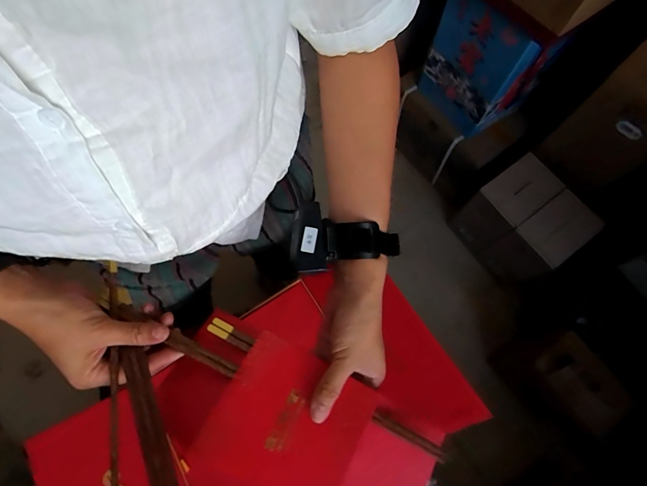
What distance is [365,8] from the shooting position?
0.872ft

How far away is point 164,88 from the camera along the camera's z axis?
197 millimetres

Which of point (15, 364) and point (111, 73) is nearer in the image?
point (111, 73)

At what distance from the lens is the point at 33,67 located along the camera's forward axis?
0.544ft

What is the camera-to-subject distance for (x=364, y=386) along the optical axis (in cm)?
33.2

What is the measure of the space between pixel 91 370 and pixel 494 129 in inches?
50.28

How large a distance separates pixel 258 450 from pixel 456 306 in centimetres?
124.8

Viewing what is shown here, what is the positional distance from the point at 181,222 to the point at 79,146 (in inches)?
3.14

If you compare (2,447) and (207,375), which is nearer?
(207,375)

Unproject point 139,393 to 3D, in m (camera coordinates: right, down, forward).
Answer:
(-0.161, 0.131, 0.310)

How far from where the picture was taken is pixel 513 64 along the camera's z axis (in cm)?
85.3

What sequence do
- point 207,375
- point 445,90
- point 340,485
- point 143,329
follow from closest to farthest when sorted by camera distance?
point 340,485 → point 143,329 → point 207,375 → point 445,90

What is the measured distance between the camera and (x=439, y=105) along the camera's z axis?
1.197m

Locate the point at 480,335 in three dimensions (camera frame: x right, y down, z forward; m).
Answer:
(0.608, 0.355, 1.338)

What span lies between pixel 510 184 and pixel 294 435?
112.0cm

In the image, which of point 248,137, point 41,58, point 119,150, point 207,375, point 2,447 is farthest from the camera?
point 2,447

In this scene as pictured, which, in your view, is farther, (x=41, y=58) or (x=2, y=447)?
(x=2, y=447)

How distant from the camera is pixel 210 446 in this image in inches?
11.83

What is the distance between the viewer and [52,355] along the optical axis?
0.314 m

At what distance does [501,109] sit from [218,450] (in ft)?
3.915

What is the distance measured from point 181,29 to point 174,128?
6.1cm

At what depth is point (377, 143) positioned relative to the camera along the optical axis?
33.4cm

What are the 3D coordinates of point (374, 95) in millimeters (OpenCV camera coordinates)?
(48, -137, 321)
